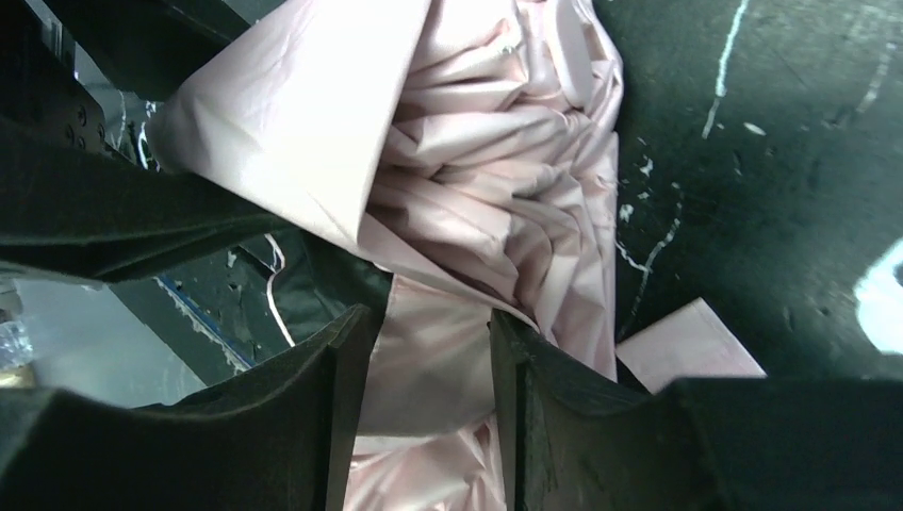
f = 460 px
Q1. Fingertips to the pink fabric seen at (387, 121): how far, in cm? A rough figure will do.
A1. It measures 8 centimeters.

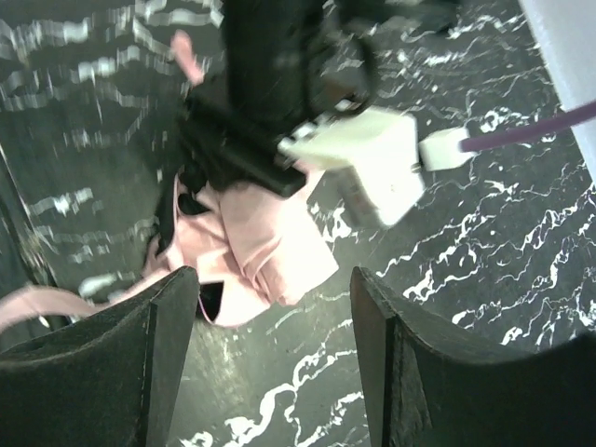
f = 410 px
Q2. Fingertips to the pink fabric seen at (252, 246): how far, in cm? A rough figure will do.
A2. It measures 16 centimeters.

